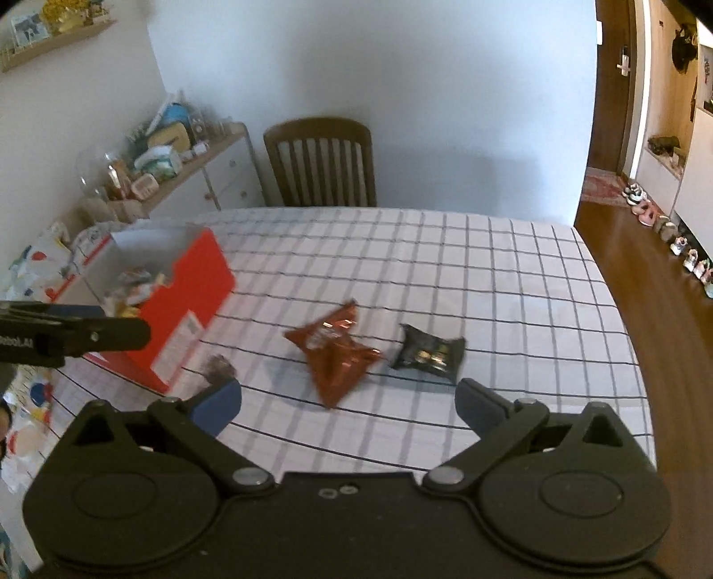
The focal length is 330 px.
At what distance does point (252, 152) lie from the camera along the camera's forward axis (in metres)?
1.169

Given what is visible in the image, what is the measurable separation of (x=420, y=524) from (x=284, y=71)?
48.56 inches

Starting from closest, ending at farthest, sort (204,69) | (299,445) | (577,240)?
(299,445) → (577,240) → (204,69)

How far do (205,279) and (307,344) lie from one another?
7.36 inches

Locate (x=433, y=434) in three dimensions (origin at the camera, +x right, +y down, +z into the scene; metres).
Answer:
(0.078, 0.121, 0.284)

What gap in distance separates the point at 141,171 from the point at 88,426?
1.039 m

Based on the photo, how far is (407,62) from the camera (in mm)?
823

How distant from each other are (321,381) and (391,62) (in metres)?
0.993

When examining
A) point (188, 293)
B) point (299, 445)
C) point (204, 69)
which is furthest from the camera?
point (204, 69)

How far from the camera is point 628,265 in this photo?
137.1cm

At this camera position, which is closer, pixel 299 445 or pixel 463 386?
pixel 463 386

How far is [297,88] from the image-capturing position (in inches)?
37.97

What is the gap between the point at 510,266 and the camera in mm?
419

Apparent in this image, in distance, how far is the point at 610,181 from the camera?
6.226 feet

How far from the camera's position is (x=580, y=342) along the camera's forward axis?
31.7cm

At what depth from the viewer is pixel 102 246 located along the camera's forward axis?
1.542ft

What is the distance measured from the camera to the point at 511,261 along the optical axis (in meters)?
0.426

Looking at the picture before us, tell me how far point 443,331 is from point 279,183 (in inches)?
41.93

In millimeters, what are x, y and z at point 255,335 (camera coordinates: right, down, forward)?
(-118, 40, 403)

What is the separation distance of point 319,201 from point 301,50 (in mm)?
589

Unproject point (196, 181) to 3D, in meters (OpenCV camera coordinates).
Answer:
(-0.476, -0.381, 0.905)

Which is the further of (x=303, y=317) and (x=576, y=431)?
(x=303, y=317)
